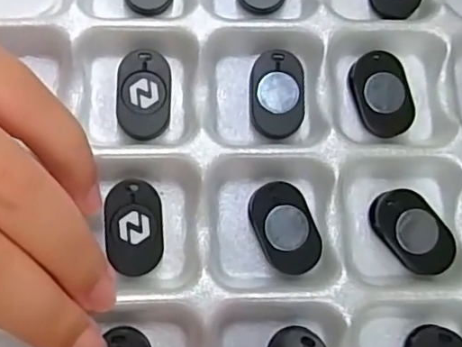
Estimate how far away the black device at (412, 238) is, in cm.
18.2
